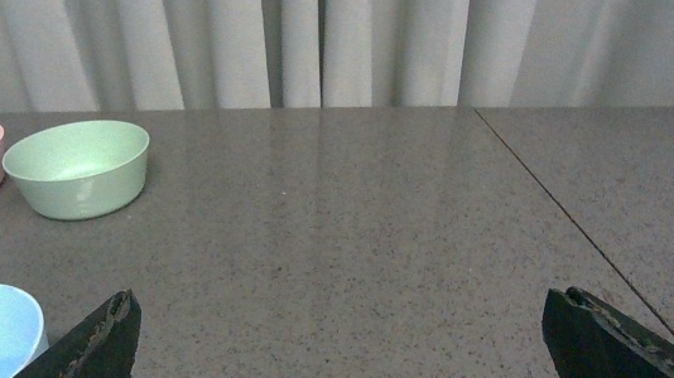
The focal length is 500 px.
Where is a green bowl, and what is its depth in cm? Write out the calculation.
Pixel: (86, 182)
Edges: (17, 183), (146, 157)
Apparent size = sqrt((146 - 17)^2 + (183 - 157)^2) = 132 px
Physical size ≈ 10.1 cm
Depth = focal length * physical size / apparent size = 500 * 10.1 / 132 = 38.3 cm
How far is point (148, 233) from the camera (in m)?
0.39
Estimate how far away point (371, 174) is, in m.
0.48
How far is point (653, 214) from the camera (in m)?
0.41
